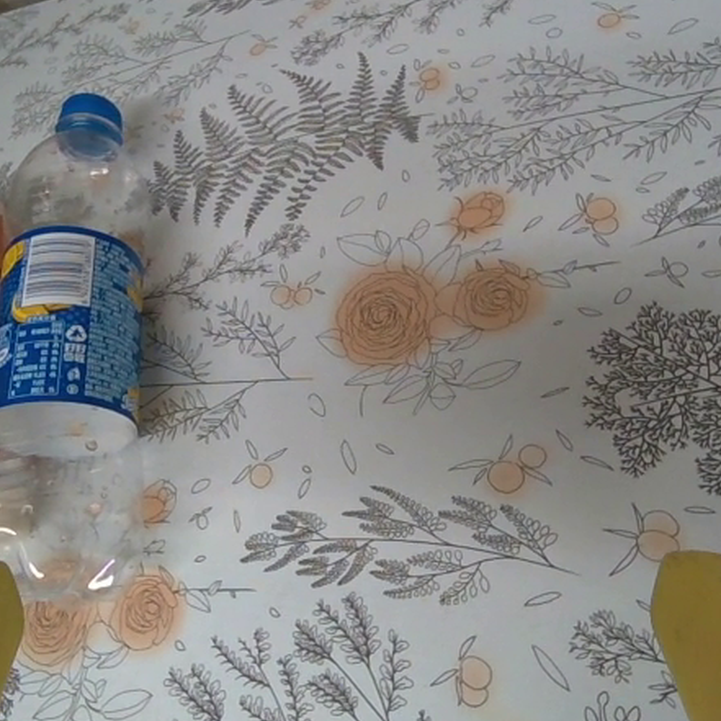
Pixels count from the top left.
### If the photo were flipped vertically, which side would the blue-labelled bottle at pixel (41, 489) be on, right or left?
Left.

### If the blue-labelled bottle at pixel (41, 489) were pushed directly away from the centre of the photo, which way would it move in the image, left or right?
Left.

